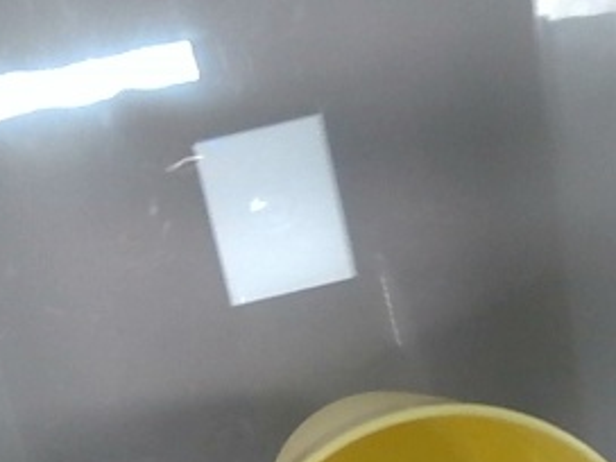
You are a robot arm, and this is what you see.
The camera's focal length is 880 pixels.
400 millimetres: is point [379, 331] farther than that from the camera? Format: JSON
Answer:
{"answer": false}
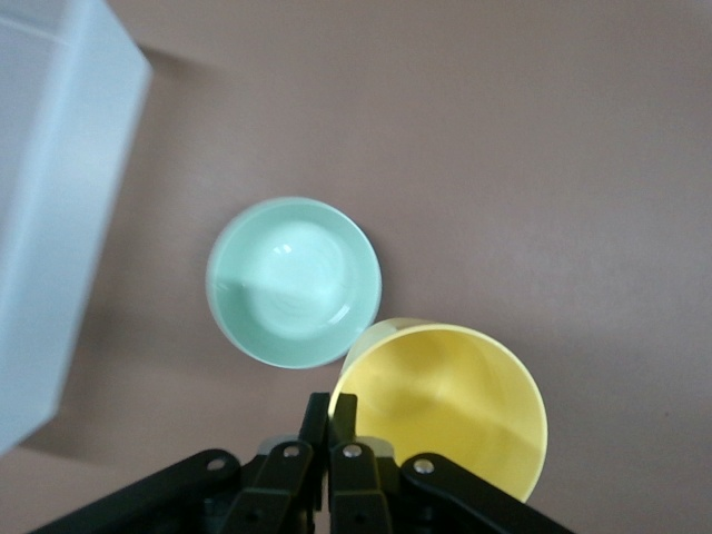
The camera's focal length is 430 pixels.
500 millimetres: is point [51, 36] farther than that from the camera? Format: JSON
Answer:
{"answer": false}
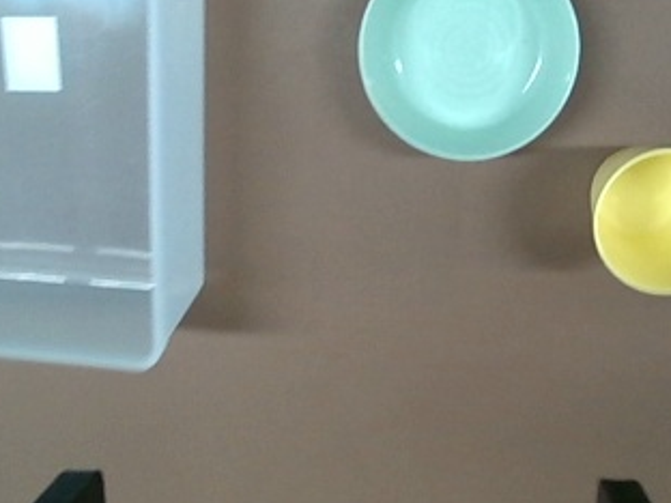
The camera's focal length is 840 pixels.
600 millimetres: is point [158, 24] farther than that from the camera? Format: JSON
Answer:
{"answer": false}
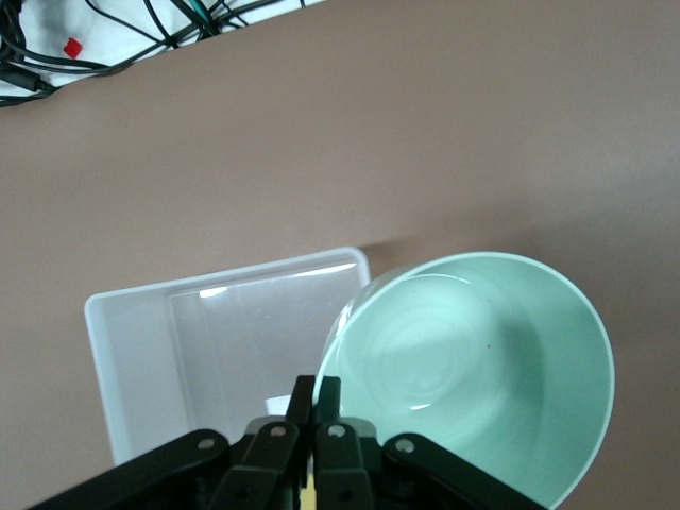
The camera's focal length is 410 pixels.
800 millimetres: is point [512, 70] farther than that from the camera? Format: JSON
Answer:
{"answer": false}
